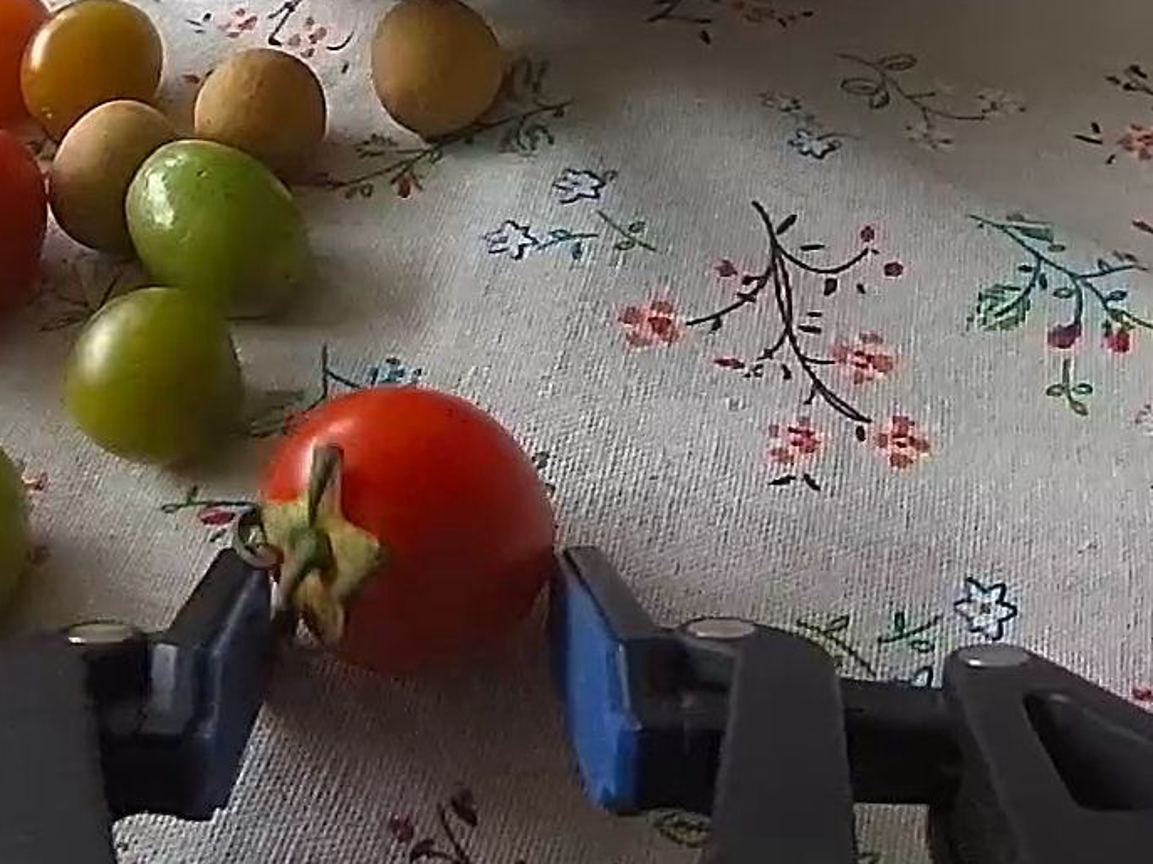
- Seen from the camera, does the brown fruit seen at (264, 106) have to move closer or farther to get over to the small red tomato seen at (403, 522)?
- Closer.
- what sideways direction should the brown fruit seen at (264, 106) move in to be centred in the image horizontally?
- Right.
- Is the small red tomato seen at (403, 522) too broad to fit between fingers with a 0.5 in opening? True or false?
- True.
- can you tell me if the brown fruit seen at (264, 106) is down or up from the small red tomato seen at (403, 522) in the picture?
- Up.
